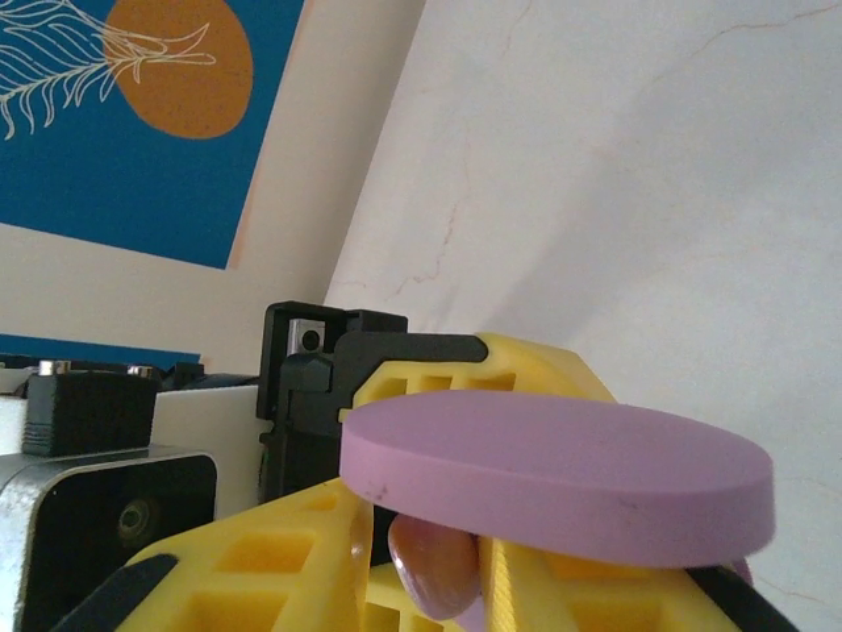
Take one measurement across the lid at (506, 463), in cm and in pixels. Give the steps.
Real size ≈ 5.3 cm
Edge pixels: (342, 433), (773, 512)
Size in the image = √((773 - 342)² + (512 - 433)²) = 438 px
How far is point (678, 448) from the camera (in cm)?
6.3
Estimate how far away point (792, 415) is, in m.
0.307
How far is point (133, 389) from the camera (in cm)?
10.9
